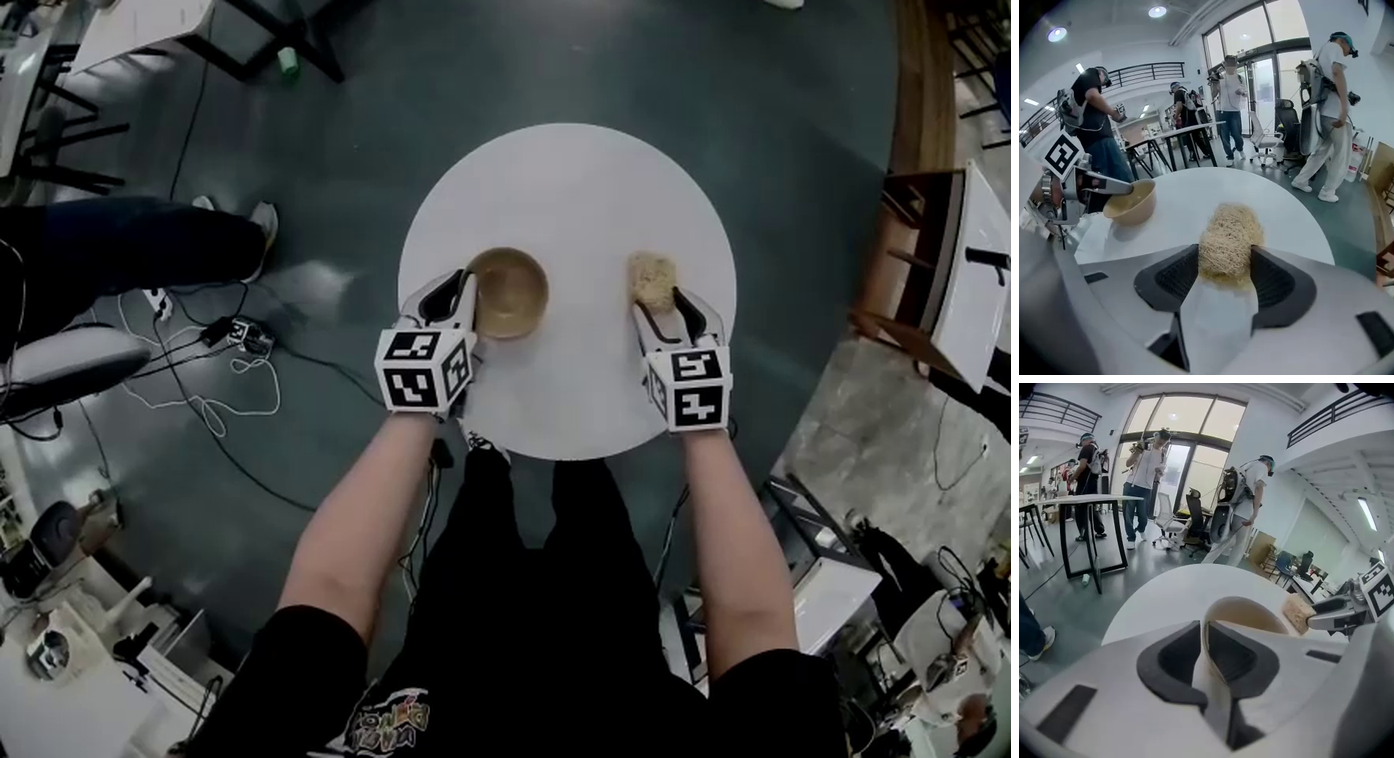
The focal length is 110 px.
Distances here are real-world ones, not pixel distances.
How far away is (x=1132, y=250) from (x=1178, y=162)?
2.69 meters

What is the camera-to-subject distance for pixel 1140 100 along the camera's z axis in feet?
11.25

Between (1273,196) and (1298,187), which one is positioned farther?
(1298,187)

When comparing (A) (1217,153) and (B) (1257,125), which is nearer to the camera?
(B) (1257,125)

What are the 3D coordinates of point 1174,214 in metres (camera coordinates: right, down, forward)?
(-0.066, 0.054, 0.223)

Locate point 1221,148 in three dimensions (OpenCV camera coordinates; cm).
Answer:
(38.4, -105.1, 284.1)

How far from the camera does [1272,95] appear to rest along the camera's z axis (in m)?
2.01

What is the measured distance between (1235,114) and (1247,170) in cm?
91.0

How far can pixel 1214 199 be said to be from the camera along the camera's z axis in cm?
23.4

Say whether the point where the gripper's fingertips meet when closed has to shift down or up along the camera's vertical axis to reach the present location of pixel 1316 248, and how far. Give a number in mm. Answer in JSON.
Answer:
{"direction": "down", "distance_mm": 33}

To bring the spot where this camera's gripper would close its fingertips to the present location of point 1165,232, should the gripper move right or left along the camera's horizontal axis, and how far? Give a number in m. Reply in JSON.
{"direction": "left", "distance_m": 0.085}

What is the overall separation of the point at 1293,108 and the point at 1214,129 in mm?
3137

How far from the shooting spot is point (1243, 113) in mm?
2945

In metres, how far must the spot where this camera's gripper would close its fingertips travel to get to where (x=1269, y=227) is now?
0.10

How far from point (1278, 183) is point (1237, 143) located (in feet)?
3.18

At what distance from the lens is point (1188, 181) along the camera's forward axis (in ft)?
1.02

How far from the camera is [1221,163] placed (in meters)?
2.06

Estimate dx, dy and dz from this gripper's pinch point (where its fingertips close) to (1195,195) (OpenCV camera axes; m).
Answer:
(-0.036, -0.036, 0.152)

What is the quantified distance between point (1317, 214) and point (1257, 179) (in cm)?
107.1

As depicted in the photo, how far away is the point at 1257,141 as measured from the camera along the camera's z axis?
147.1 centimetres

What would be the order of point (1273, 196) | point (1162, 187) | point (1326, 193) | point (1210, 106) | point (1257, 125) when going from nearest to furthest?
point (1273, 196) → point (1162, 187) → point (1326, 193) → point (1257, 125) → point (1210, 106)

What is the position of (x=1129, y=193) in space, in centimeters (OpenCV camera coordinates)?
(-18.0, 1.3, 23.6)

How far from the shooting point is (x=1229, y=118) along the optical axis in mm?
1531

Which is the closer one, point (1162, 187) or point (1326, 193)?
point (1162, 187)

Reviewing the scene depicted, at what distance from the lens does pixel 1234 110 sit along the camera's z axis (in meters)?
1.44

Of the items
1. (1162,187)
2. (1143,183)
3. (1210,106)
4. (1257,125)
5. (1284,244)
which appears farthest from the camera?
(1210,106)

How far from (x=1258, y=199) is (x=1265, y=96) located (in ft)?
11.27
